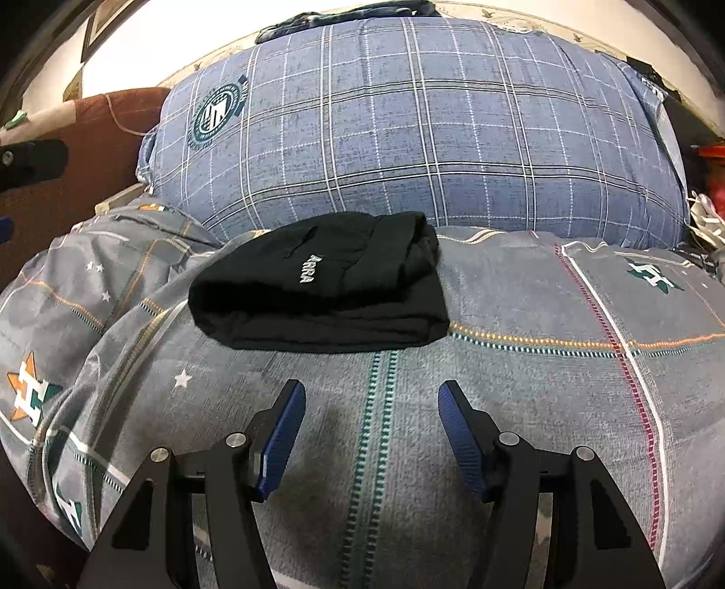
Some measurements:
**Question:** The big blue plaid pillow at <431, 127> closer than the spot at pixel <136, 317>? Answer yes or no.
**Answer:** no

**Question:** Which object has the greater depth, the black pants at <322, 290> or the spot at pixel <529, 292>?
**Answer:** The spot at pixel <529, 292>, by depth.

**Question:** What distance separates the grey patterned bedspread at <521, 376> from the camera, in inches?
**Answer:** Depth: 6 inches.

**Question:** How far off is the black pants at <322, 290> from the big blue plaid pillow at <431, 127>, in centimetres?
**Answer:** Looks like 35 centimetres.

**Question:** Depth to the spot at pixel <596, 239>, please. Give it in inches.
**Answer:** Somewhere near 12 inches.

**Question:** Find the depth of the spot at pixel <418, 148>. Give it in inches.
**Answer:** Maybe 15 inches.

